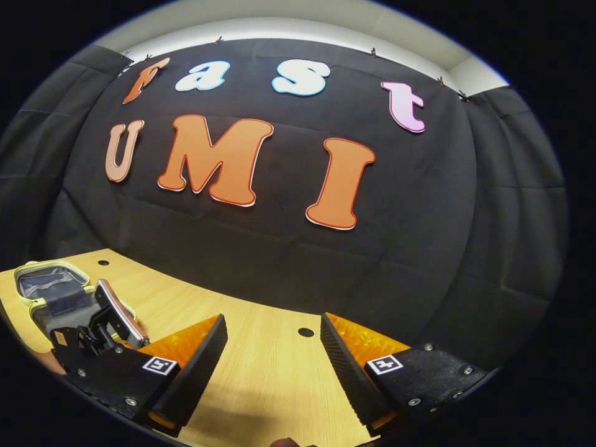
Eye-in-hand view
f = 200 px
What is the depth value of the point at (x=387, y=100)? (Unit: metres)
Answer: 0.518
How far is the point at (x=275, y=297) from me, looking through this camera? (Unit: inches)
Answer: 25.0
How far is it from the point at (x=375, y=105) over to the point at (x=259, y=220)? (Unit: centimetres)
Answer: 57.9
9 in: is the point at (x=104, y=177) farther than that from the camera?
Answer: Yes
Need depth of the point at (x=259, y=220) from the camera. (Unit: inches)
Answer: 22.7
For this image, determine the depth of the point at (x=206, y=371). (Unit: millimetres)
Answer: 76
